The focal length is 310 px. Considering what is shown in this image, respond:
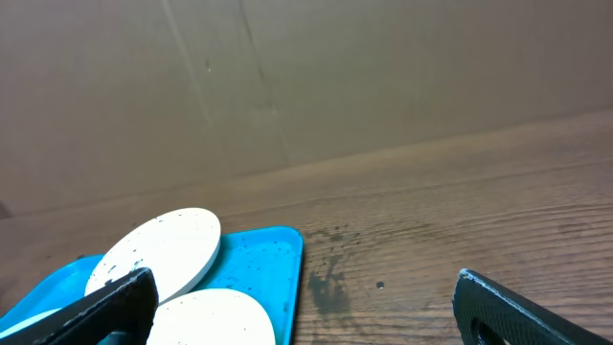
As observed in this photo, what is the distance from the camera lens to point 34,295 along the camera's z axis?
1.445 feet

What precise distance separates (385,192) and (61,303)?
48.0 centimetres

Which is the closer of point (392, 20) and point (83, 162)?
point (392, 20)

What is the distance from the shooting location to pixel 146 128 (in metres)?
0.660

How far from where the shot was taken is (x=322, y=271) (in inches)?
13.91

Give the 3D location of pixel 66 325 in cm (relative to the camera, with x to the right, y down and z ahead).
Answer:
(-4.7, 3.1, 6.1)

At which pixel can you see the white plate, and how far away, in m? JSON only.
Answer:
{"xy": [157, 250], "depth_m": 0.458}

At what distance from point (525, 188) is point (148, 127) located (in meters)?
0.675

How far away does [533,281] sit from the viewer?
0.899 ft

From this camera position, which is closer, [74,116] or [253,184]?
[253,184]

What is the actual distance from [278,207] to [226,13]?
13.47 inches

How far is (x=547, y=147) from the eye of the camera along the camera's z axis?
453 mm

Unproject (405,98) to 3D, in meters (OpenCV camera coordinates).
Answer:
(0.179, -0.128, 0.545)

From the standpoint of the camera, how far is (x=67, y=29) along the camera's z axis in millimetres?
587

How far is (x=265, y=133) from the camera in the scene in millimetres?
620

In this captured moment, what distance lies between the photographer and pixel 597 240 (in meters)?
0.294

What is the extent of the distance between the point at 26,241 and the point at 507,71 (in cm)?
97.9

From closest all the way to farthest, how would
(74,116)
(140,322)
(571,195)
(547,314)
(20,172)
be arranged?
(547,314) < (140,322) < (571,195) < (74,116) < (20,172)
